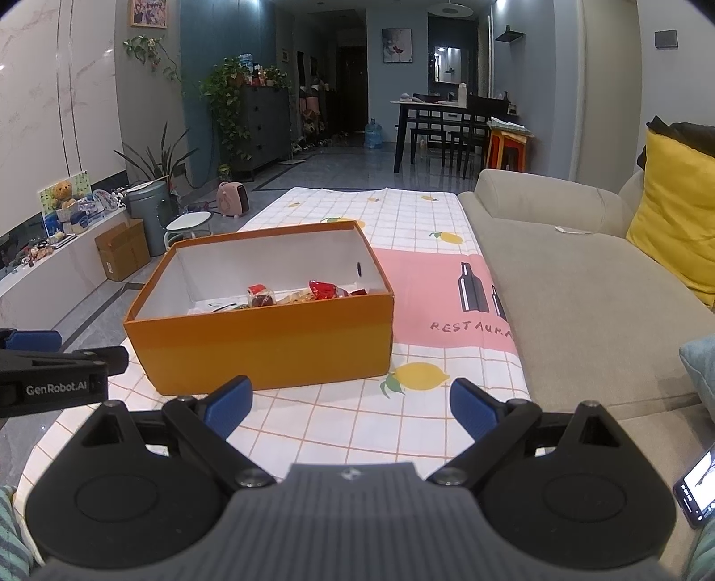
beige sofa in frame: true
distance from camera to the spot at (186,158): 2.4 m
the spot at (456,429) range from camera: 0.3 m
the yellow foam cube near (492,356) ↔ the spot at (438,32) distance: not found
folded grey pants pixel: not in view
